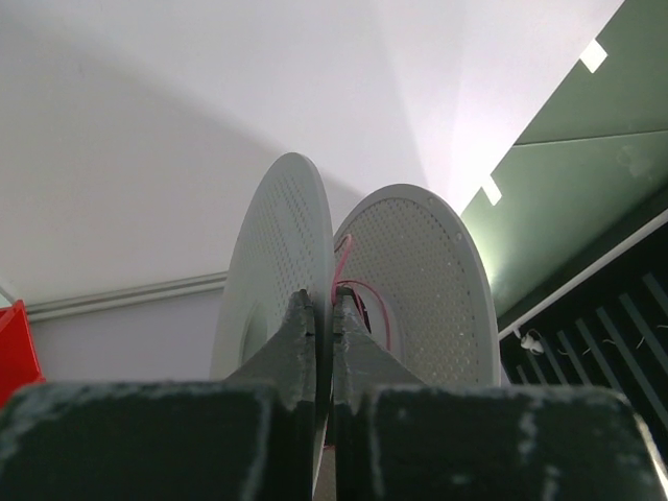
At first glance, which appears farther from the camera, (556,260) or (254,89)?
(556,260)

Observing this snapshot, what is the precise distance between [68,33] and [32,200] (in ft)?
0.921

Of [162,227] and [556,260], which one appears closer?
[162,227]

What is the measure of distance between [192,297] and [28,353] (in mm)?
372

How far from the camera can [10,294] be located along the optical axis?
803mm

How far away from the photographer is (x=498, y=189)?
136.8 centimetres

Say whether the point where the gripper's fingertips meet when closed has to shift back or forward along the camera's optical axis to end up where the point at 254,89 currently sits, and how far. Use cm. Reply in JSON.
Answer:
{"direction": "forward", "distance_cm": 42.9}

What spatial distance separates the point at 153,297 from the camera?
0.931m

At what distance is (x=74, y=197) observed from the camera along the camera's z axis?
0.647m

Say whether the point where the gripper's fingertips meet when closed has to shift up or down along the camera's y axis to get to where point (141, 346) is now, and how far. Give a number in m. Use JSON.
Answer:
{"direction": "down", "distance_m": 0.171}

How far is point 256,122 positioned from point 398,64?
0.696 feet

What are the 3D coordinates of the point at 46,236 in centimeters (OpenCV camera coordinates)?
(-45.2, -2.2, 69.9)

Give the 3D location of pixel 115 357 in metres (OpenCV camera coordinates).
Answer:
(-0.425, 0.208, 0.868)

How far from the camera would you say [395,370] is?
8.7 centimetres

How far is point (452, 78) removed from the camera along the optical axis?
2.205 feet

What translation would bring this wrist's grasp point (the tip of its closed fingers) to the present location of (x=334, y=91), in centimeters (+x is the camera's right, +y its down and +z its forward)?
(0.3, -24.0, 47.5)

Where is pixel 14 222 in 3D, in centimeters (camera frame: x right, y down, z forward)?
(-47.1, -4.1, 65.4)

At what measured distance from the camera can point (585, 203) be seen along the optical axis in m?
1.604

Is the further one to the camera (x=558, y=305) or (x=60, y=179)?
(x=558, y=305)

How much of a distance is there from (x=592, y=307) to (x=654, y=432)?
0.576 metres

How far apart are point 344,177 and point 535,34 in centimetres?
36.6

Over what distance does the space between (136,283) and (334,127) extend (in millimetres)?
521

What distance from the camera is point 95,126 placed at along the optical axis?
555 millimetres

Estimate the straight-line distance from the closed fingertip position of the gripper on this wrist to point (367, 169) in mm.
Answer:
683

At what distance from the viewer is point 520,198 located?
1459 mm

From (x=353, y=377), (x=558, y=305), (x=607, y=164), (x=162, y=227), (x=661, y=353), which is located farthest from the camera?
(x=558, y=305)

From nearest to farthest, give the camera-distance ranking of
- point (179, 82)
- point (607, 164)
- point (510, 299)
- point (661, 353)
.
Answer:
1. point (179, 82)
2. point (607, 164)
3. point (661, 353)
4. point (510, 299)
